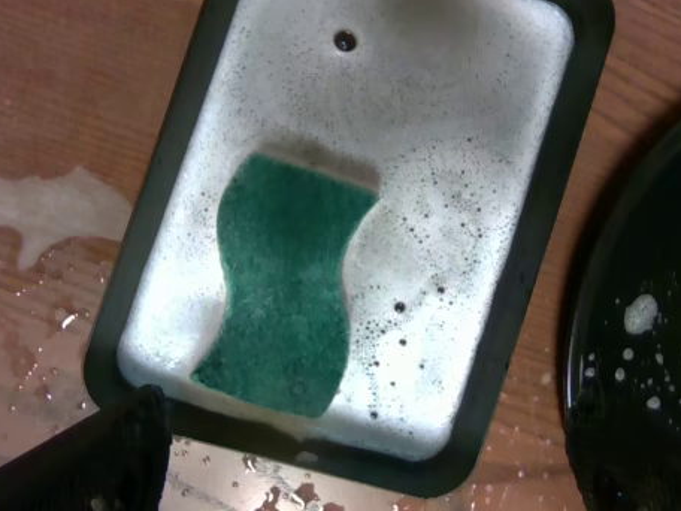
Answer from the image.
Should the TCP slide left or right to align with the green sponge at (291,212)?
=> Left.
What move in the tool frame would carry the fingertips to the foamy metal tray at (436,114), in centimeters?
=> Right by 3.6 centimetres, up by 2.1 centimetres and forward by 18.8 centimetres.
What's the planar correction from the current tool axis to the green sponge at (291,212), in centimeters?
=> Left by 3.9 centimetres and down by 2.2 centimetres.
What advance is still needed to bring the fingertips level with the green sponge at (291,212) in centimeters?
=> 15.6 centimetres.
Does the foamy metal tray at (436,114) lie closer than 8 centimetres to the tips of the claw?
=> No.
